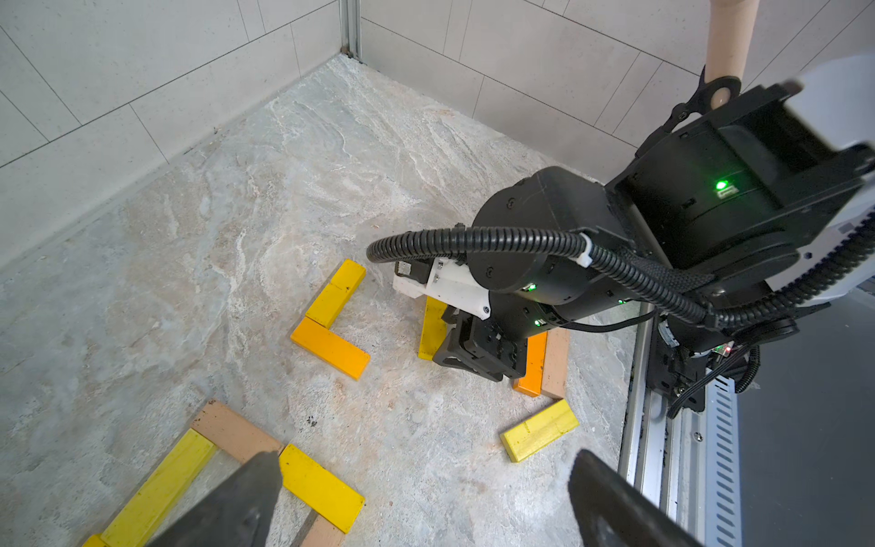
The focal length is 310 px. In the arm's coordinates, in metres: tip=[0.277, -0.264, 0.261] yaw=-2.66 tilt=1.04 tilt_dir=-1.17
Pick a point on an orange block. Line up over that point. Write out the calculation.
Orange block: pixel (311, 335)
Spot straight below the gripper: (390, 482)
Gap right in the image: about -0.097 m
Gap up in the image: about 0.133 m
Image right, in the arm's axes = (cos(yaw), sin(yaw)) = (cos(-2.66), sin(-2.66)) = (-0.886, -0.463)
Image up, in the arm's axes = (-sin(yaw), cos(yaw)) = (0.463, -0.886)
Move = gap right * image right + gap up * image up = -0.097 * (-0.886, -0.463) + 0.133 * (0.463, -0.886) = (0.148, -0.073) m
Goal = tip + move = (0.277, -0.264) + (0.148, -0.073) = (0.425, -0.337) m
Length of the move = sqrt(0.148^2 + (-0.073)^2) = 0.165 m
Lined up already (within 0.02 m)? 0.165 >= 0.02, so no
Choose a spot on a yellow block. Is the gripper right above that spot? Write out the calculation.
Yellow block: pixel (308, 481)
Spot straight below the gripper: (390, 482)
Gap right in the image: about -0.076 m
Gap up in the image: about 0.001 m
Image right, in the arm's axes = (cos(yaw), sin(yaw)) = (cos(-2.66), sin(-2.66)) = (-0.886, -0.463)
Image up, in the arm's axes = (-sin(yaw), cos(yaw)) = (0.463, -0.886)
Move = gap right * image right + gap up * image up = -0.076 * (-0.886, -0.463) + 0.001 * (0.463, -0.886) = (0.068, 0.034) m
Goal = tip + move = (0.277, -0.264) + (0.068, 0.034) = (0.345, -0.230) m
Length of the move = sqrt(0.068^2 + 0.034^2) = 0.076 m
Lined up (within 0.02 m)? 0.076 >= 0.02, so no
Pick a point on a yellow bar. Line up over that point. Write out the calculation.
Yellow bar: pixel (132, 527)
Spot straight below the gripper: (390, 482)
Gap right in the image: about -0.211 m
Gap up in the image: about -0.031 m
Image right, in the arm's axes = (cos(yaw), sin(yaw)) = (cos(-2.66), sin(-2.66)) = (-0.886, -0.463)
Image up, in the arm's axes = (-sin(yaw), cos(yaw)) = (0.463, -0.886)
Move = gap right * image right + gap up * image up = -0.211 * (-0.886, -0.463) + (-0.031) * (0.463, -0.886) = (0.173, 0.125) m
Goal = tip + move = (0.277, -0.264) + (0.173, 0.125) = (0.450, -0.139) m
Length of the move = sqrt(0.173^2 + 0.125^2) = 0.213 m
Lined up already (within 0.02 m)? 0.213 >= 0.02, so no
